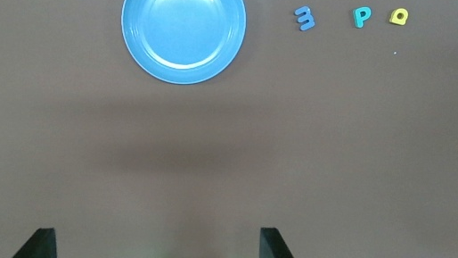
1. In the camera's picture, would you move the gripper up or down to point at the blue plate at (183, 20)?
up
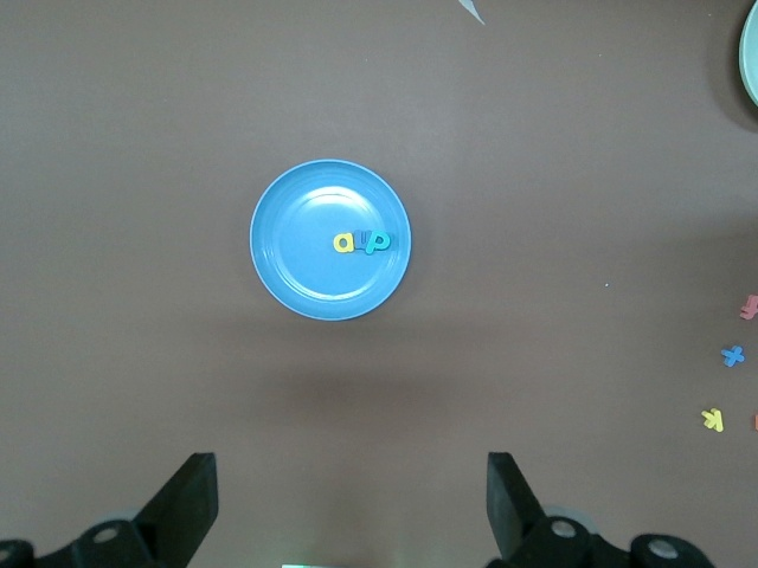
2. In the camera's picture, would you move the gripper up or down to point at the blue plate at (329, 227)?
up
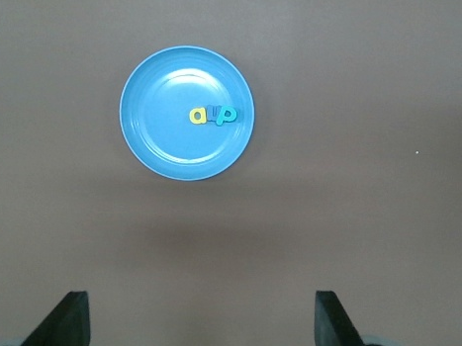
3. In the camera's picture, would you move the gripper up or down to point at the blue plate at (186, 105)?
up
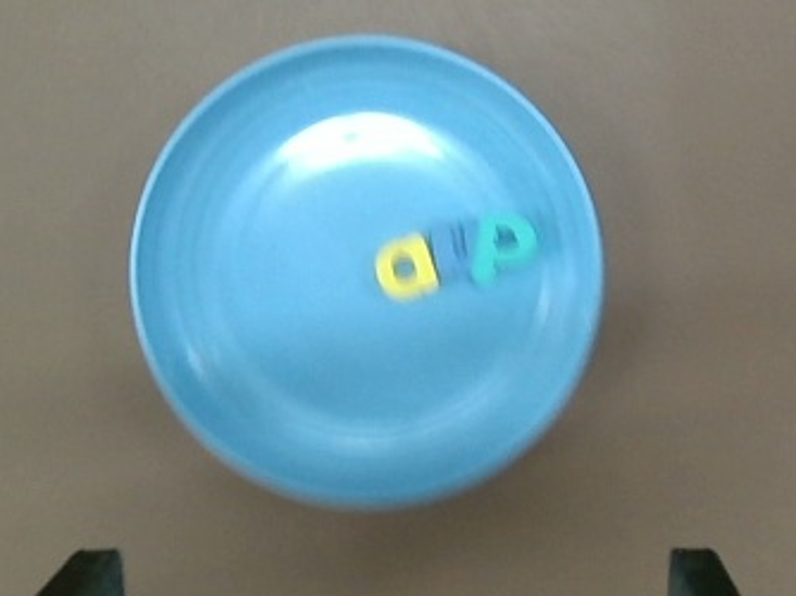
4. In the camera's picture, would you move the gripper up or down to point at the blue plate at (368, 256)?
up
